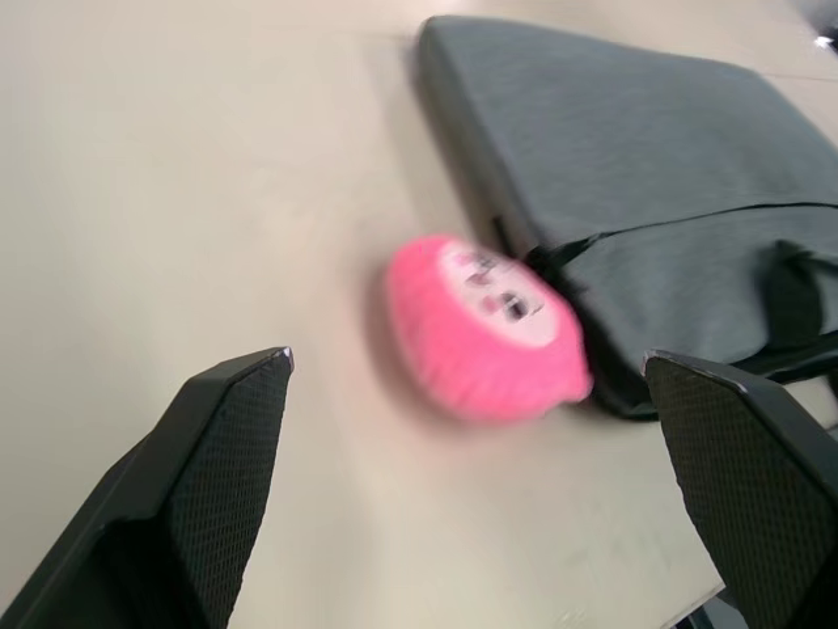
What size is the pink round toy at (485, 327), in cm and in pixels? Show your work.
True size ≈ 8.5 cm
Opposite edges: (452, 237), (520, 420)
Apparent size = √((520 - 452)² + (420 - 237)²) = 195 px
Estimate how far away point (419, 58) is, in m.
0.328
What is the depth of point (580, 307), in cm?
23.5
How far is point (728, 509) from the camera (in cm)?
7.4
